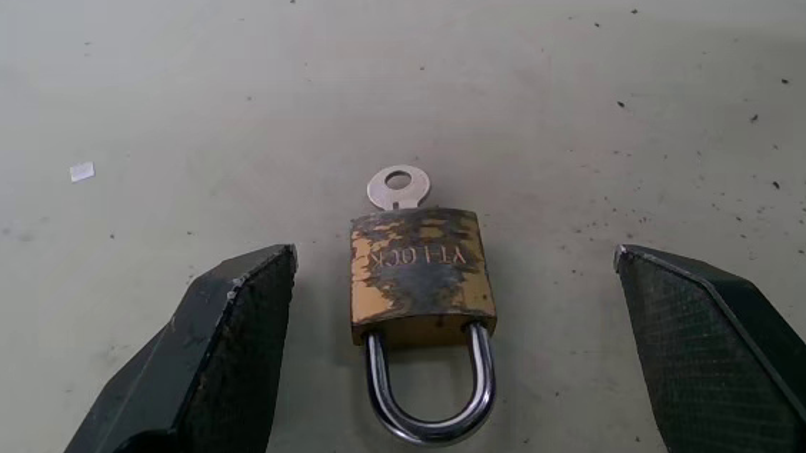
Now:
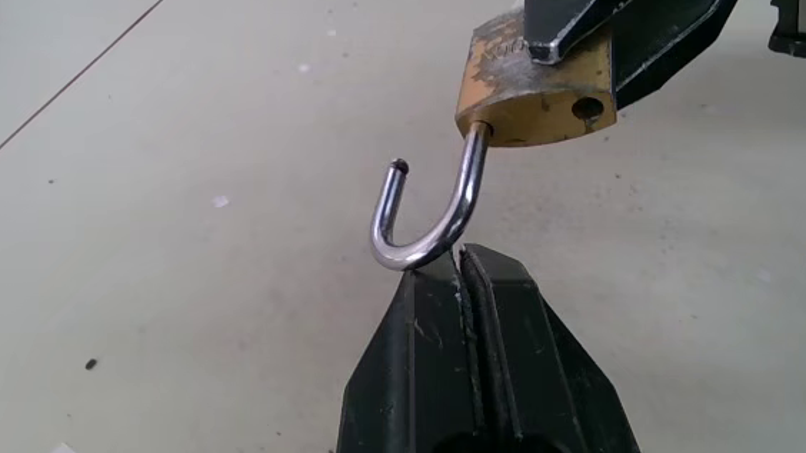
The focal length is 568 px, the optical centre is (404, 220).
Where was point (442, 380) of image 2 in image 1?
on the gripper
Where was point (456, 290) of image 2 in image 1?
on the gripper
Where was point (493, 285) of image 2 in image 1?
on the gripper
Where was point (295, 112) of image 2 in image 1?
[247, 39]
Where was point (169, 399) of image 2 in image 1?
out of view
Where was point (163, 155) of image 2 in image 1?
[29, 89]
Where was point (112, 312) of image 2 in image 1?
out of view
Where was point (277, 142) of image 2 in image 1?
[207, 82]
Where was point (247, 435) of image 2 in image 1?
out of view
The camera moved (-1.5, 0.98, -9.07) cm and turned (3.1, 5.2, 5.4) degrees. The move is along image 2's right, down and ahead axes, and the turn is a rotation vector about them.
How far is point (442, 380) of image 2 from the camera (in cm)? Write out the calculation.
Same point in image 1: it moves with the camera, so can't triangulate
Depth by eye ≈ 6.3 cm
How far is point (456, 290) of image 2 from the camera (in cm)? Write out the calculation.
Same point in image 1: it moves with the camera, so can't triangulate
Depth by eye ≈ 7.7 cm
